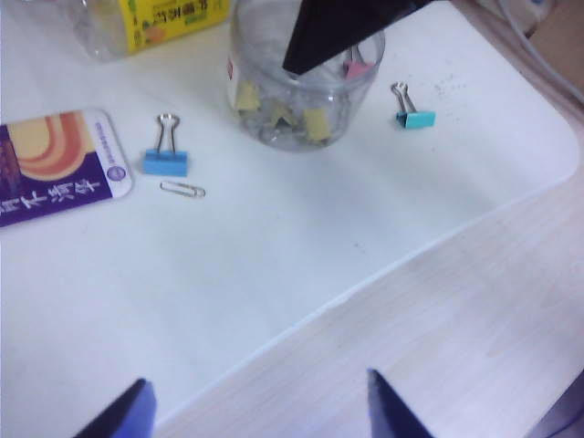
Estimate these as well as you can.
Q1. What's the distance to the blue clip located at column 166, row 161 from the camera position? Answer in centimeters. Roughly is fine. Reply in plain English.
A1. Roughly 26 cm.

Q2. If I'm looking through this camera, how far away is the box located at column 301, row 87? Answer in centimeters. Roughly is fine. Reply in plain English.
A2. Approximately 25 cm.

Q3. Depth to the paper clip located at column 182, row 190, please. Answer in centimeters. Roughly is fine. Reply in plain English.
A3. That's 26 cm.

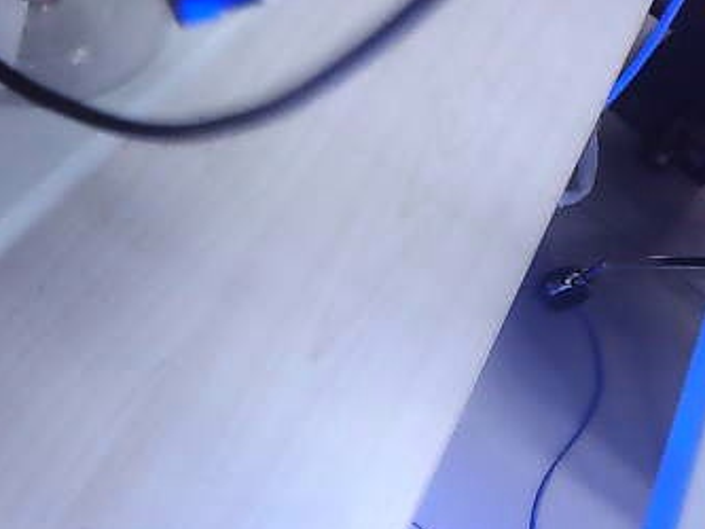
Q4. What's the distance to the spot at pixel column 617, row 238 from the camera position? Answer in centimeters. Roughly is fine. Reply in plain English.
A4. Roughly 159 cm.

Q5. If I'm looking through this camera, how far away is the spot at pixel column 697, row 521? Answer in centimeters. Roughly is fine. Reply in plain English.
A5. Approximately 37 cm.

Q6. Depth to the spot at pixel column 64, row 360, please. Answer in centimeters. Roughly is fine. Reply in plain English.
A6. That's 30 cm.

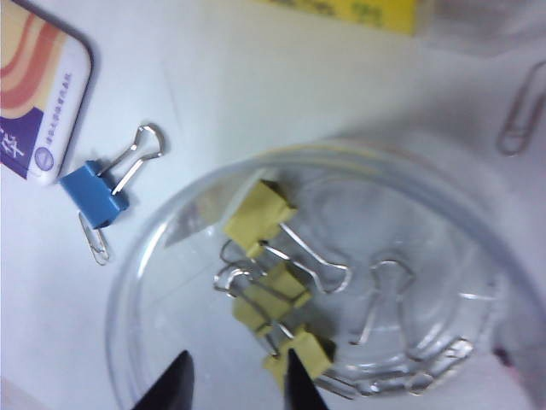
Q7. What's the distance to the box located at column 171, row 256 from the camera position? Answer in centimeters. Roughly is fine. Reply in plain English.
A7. Roughly 17 cm.

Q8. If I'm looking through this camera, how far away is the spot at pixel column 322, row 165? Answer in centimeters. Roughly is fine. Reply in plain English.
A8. Approximately 14 cm.

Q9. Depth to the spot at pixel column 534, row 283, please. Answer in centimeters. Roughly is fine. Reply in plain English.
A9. That's 12 cm.

